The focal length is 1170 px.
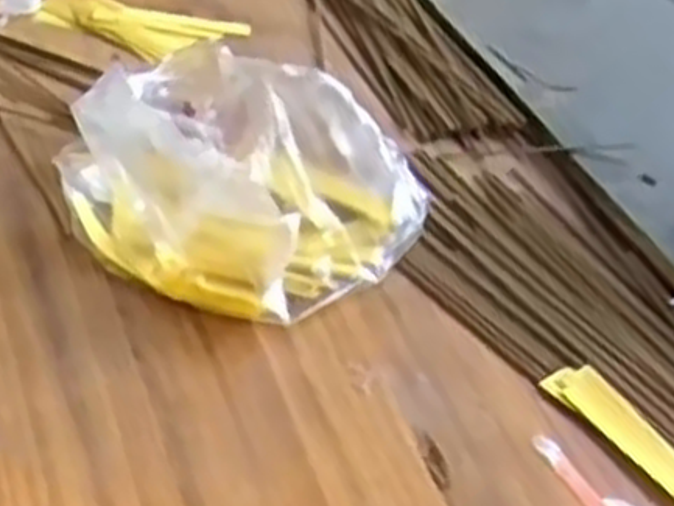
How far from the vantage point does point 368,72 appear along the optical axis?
950 mm

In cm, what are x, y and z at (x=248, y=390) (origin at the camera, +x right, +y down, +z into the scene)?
(-4.8, 7.4, 63.9)

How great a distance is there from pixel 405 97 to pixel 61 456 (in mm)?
451

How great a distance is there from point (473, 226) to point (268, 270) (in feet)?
0.592

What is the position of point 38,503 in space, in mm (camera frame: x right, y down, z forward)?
(-142, 119, 555)

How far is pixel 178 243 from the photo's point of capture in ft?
2.162

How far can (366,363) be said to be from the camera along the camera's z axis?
670 millimetres

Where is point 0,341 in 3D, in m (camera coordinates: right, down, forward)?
(-0.185, 0.049, 0.638)

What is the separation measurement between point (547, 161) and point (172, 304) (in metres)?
0.325

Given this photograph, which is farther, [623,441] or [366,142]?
[366,142]

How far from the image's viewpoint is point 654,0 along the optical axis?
1.124 metres

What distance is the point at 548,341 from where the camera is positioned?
0.708 metres

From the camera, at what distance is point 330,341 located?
2.238ft

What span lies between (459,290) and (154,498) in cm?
25.2

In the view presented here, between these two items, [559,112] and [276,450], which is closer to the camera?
[276,450]

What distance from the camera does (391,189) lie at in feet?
2.503

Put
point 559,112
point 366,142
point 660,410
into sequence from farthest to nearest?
point 559,112 > point 366,142 > point 660,410

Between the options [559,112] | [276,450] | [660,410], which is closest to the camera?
[276,450]

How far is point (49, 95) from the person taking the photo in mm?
848

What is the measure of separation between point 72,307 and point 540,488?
10.85 inches

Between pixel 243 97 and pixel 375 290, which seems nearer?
pixel 375 290

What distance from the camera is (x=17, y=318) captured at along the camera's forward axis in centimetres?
65.6

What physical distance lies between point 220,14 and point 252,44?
0.057 metres
